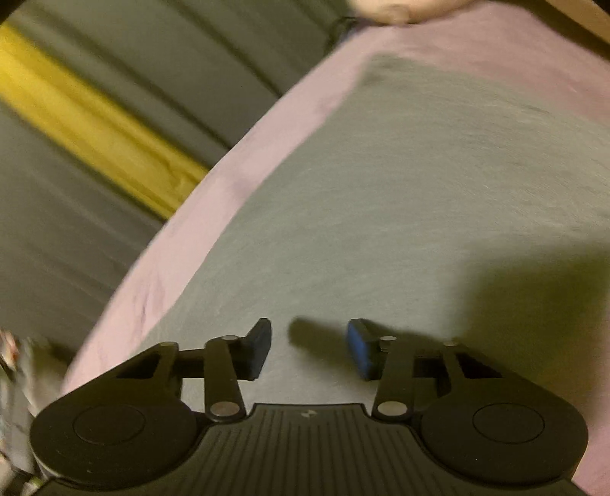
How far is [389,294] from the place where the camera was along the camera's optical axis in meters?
0.15

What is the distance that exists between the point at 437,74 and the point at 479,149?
110 mm

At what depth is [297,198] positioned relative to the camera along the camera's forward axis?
230mm

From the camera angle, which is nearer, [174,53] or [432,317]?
[432,317]

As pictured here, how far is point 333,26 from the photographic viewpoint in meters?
0.81

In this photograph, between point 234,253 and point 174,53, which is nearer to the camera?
point 234,253

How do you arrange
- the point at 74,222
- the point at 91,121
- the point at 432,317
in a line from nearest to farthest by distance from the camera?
1. the point at 432,317
2. the point at 91,121
3. the point at 74,222

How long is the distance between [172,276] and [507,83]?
413mm

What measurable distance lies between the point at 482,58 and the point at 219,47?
3.100ft

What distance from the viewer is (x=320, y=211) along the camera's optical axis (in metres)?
0.21

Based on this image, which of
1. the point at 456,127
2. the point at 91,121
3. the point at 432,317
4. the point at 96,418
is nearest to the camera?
the point at 96,418

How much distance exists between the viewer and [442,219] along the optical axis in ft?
0.48

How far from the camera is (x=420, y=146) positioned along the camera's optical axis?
0.17 meters

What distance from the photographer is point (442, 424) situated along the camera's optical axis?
5.0cm

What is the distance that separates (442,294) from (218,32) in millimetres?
1080

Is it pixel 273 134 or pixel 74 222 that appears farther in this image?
pixel 74 222

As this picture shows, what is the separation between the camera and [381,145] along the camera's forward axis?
199 millimetres

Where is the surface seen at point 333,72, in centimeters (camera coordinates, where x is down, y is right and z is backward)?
(-26.1, 2.7, -31.9)

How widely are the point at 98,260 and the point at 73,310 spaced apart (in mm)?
424

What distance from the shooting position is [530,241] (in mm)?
110

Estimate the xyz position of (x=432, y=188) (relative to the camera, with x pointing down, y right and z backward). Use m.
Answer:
(-0.047, 0.072, -0.158)

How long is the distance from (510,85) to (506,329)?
18.7 centimetres

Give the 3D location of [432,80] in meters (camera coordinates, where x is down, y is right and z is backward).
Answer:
(-0.163, 0.105, -0.196)
